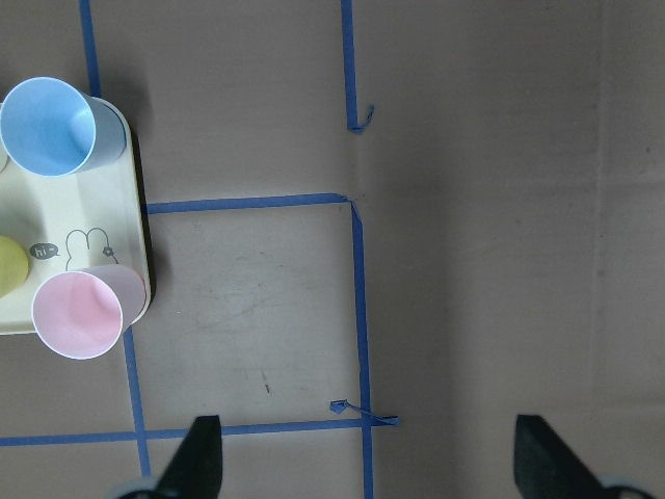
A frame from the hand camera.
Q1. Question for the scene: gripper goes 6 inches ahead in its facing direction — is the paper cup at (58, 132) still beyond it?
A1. Yep

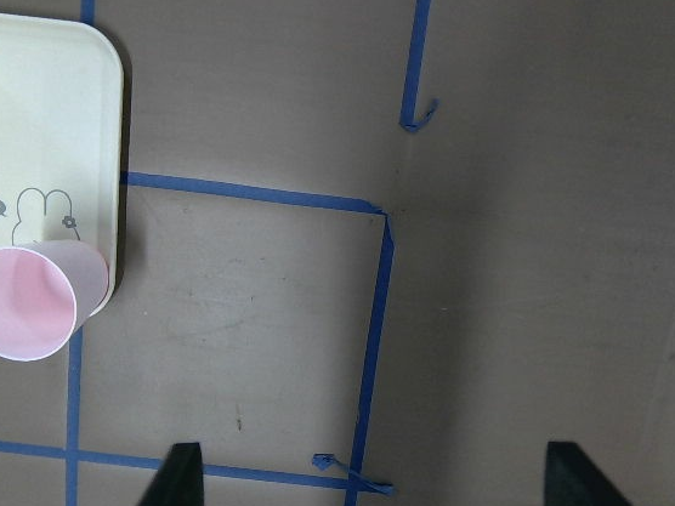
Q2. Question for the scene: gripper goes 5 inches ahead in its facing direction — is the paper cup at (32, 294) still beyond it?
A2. Yep

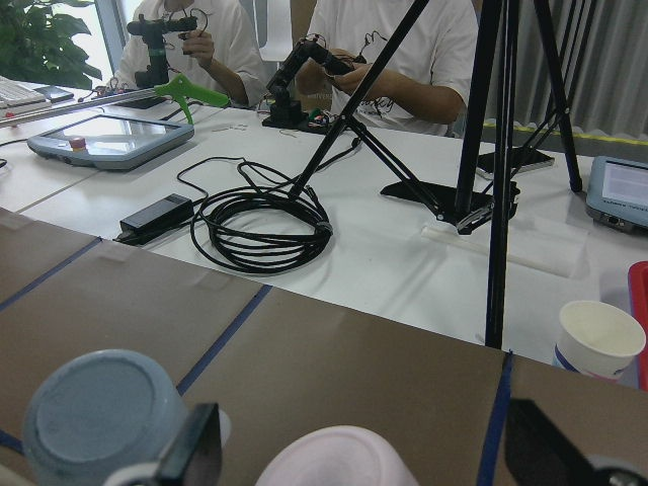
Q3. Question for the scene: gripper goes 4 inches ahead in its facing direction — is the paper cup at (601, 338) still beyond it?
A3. Yep

